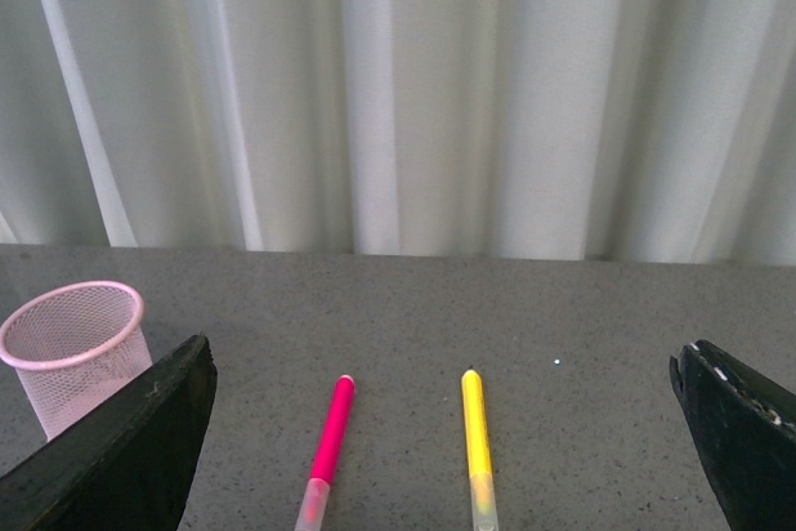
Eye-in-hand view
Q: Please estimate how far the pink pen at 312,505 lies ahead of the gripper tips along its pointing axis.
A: It's 5.4 in.
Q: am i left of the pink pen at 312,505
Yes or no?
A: No
